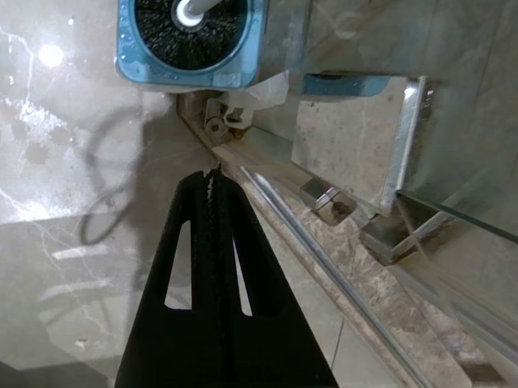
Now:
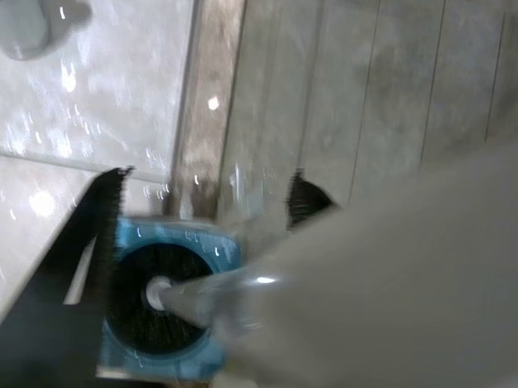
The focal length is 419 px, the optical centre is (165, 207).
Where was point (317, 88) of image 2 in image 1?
out of view
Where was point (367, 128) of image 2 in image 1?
out of view
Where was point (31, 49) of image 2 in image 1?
out of view
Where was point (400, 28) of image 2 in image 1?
out of view
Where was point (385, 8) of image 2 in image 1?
out of view
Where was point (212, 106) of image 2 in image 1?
out of view
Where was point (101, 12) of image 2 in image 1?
out of view
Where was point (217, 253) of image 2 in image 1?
out of view
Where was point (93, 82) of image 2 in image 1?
out of view
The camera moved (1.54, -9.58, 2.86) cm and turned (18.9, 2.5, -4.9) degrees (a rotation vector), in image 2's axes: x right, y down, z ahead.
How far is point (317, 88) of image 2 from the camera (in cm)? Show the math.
Same point in image 1: out of view, so can't triangulate
Depth ~ 49.5 cm
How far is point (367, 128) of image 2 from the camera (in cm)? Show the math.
Same point in image 1: out of view, so can't triangulate
Depth ~ 50.3 cm
